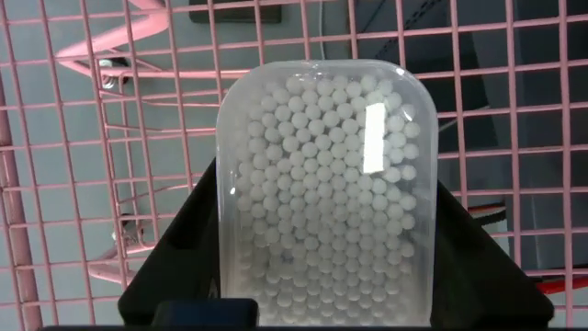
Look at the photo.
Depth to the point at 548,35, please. 25.0 centimetres
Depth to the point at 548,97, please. 25.0 centimetres
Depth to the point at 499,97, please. 26.5 centimetres
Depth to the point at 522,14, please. 25.3 centimetres
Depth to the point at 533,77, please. 24.9 centimetres
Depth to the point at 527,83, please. 24.9 centimetres
